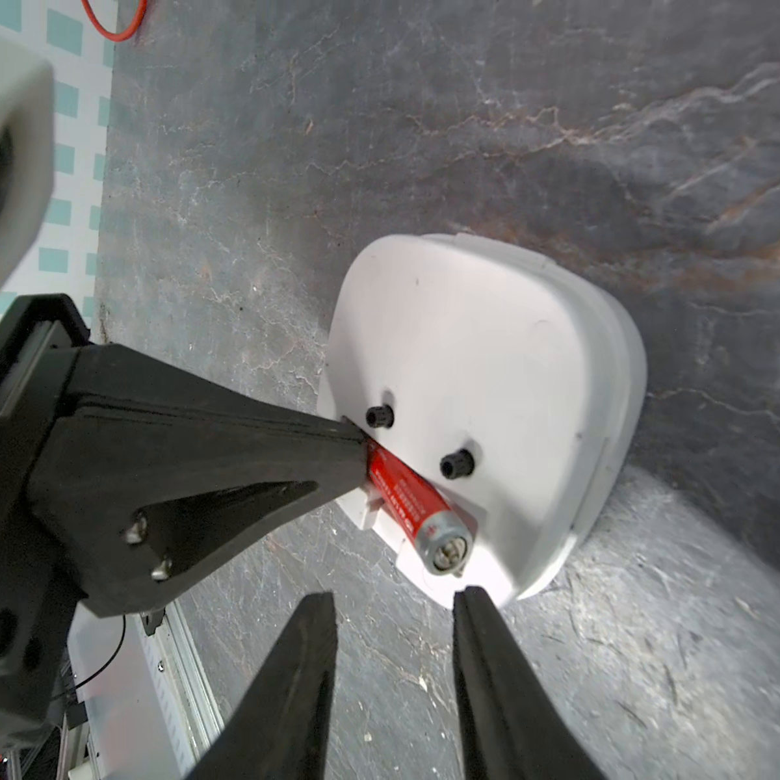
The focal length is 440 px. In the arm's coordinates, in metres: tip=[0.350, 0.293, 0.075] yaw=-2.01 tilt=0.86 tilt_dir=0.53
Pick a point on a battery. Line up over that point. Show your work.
Battery: pixel (434, 529)
Where the gripper would land: (468, 582)
Offset right in the image ≈ -0.005 m
Offset up in the image ≈ 0.014 m
Image right, in the arm's axes = (cos(yaw), sin(yaw)) = (cos(-2.01), sin(-2.01)) = (-0.425, -0.905)
Image up, in the arm's axes = (-sin(yaw), cos(yaw)) = (0.905, -0.425)
Move = offset right × image right + offset up × image up = -0.005 × (-0.425, -0.905) + 0.014 × (0.905, -0.425) = (0.015, -0.001) m
Goal = tip + move = (0.350, 0.293) + (0.015, -0.001) = (0.365, 0.292) m
Distance to move = √(0.015² + (-0.001)²) = 0.015 m
Lined up to begin with (within 0.02 m)? 0.015 < 0.02, so yes
